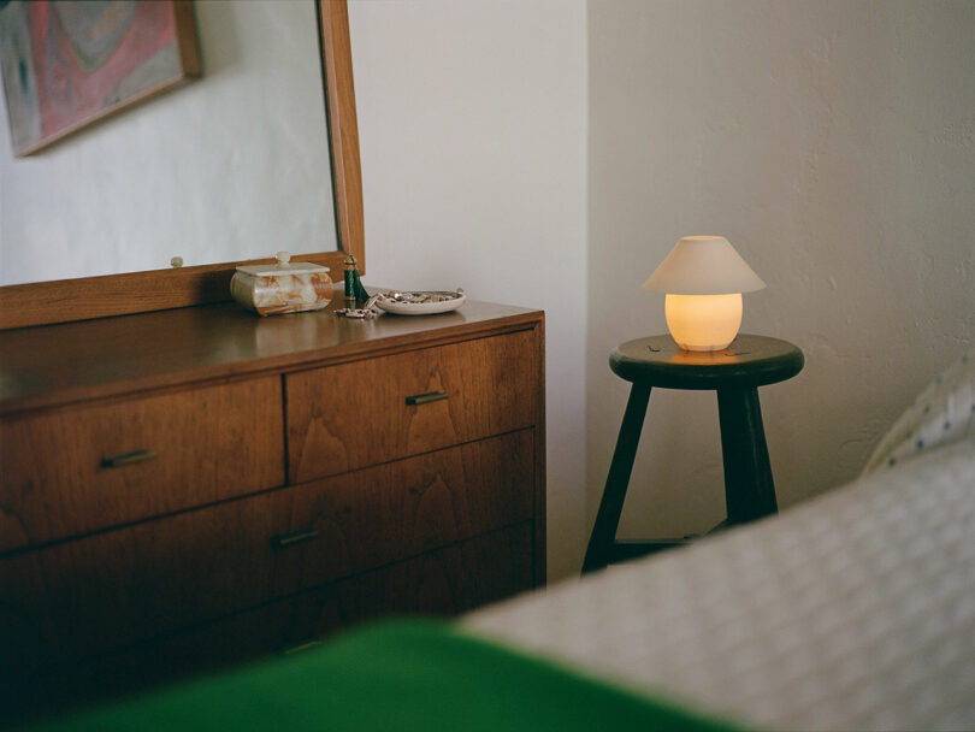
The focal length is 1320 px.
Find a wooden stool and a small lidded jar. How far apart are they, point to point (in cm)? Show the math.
Wooden stool: at (732, 417), depth ≈ 221.3 cm
Small lidded jar: at (282, 287), depth ≈ 214.2 cm
Offset across the image ≈ 77.2 cm
Depth offset = 221.3 − 214.2 = 7.1 cm
Total distance = √(offset across the image² + depth offset²) = √(77.2² + 7.1²) = 77.5 cm
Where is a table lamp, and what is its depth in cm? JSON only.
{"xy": [703, 291], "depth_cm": 214.3}
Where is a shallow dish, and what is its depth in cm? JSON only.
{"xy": [420, 302], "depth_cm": 213.7}
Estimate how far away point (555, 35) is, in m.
2.695
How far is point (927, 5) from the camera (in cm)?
217.6
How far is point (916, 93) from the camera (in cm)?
221.1
